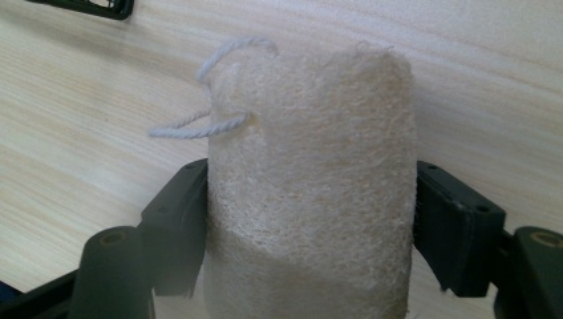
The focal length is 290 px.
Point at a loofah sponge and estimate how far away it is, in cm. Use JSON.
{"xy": [314, 166], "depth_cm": 6.8}
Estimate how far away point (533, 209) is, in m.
0.112
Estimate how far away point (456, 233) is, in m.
0.070
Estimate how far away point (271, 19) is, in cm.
11.6
